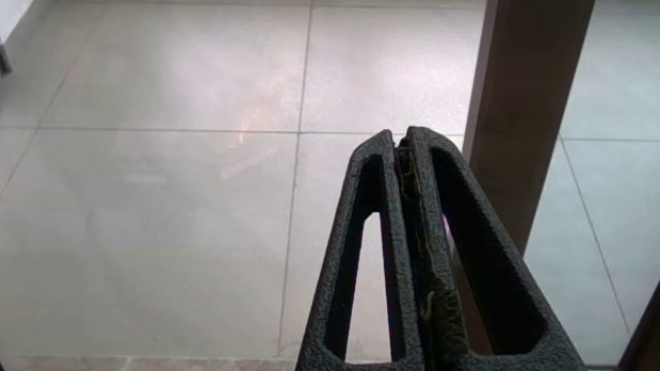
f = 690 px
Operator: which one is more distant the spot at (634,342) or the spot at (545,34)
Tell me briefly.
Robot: It's the spot at (634,342).
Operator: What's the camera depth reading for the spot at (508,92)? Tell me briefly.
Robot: It's 634 millimeters away.
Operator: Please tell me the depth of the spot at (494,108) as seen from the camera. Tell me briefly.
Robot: Around 647 millimeters.
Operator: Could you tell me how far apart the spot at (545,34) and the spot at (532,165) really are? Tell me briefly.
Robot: About 159 millimeters, straight-line.
